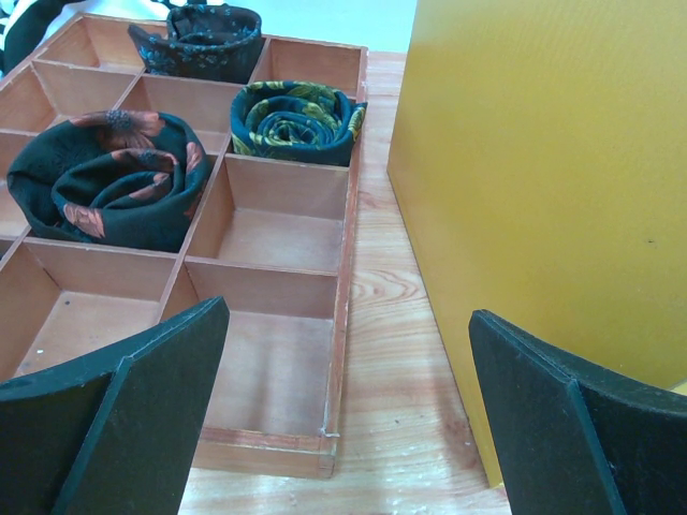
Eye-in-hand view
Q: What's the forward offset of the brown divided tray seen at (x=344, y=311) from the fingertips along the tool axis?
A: 3.4 cm.
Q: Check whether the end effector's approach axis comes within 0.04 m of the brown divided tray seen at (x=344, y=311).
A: No.
